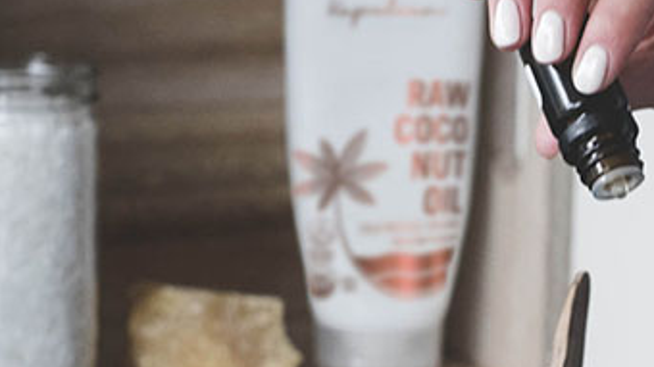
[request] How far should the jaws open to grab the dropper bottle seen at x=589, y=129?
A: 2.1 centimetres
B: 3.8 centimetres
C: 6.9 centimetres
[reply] A
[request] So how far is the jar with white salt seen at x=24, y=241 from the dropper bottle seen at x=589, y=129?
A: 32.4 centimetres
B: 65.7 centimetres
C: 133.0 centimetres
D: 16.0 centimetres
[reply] A
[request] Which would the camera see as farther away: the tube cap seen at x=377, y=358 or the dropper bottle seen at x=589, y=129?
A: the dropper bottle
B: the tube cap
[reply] B
